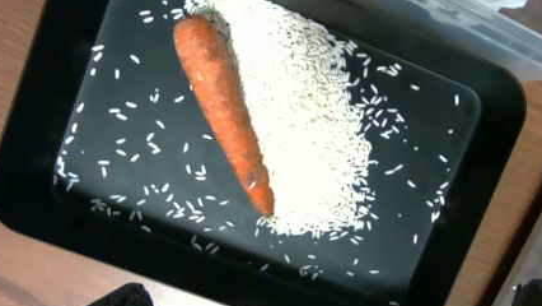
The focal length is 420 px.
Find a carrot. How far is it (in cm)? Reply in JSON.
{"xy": [202, 52], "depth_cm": 23.7}
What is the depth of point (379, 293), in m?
0.289
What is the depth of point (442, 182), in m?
0.283
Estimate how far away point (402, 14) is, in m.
0.233
